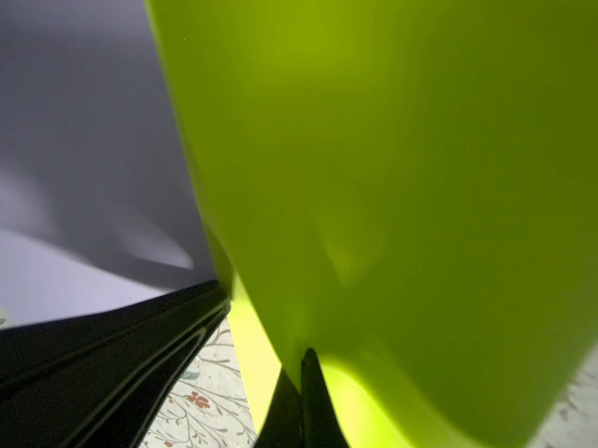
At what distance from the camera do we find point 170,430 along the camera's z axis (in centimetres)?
19.1

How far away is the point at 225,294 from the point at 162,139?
56 mm

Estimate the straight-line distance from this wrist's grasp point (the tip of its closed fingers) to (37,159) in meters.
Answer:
0.128

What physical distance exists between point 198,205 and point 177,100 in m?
0.032

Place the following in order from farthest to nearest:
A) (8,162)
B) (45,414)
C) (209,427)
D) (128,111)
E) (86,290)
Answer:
(209,427), (86,290), (8,162), (128,111), (45,414)

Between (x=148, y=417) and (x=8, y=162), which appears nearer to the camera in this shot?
(x=148, y=417)

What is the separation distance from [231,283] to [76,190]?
0.071 meters

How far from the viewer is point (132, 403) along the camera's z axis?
0.278 ft

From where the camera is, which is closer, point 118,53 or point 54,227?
point 118,53

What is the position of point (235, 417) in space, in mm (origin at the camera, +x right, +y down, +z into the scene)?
(-37, 106, 151)

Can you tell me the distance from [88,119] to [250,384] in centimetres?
12.5

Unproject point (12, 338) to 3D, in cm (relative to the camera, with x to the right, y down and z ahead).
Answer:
(-6.7, 2.5, 6.1)

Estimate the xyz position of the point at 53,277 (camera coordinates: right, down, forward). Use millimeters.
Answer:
(-132, 27, 139)

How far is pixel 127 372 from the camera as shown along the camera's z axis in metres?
0.067

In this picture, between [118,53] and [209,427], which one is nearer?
[118,53]

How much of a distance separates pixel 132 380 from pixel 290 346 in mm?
49

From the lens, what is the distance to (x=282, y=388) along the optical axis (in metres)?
0.074

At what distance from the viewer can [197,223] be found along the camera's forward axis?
0.302ft

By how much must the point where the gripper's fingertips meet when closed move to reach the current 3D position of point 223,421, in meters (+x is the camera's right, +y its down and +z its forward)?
(-0.049, 0.065, 0.062)

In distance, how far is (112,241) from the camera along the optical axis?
0.362ft

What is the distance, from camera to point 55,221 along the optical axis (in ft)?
0.378

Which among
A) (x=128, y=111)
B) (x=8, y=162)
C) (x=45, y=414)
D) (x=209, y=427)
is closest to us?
(x=45, y=414)

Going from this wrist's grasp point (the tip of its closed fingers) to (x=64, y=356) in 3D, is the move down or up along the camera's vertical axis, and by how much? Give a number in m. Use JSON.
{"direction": "up", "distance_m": 0.019}

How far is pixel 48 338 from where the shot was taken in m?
0.063

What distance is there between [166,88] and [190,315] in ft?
0.215

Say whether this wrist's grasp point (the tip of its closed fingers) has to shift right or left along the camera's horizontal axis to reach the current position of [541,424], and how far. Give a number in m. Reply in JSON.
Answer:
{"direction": "right", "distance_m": 0.081}

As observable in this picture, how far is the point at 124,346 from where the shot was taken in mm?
70
